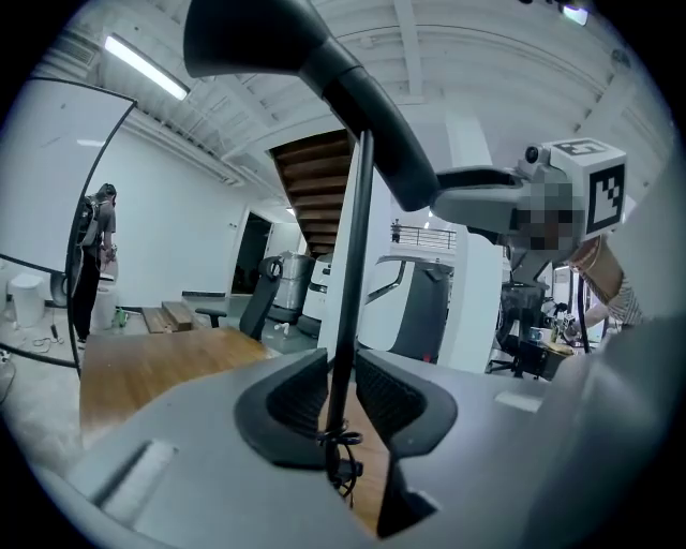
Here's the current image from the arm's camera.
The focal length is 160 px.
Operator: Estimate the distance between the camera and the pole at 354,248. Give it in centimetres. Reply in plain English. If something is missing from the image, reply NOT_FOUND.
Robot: Somewhere near 10 cm.
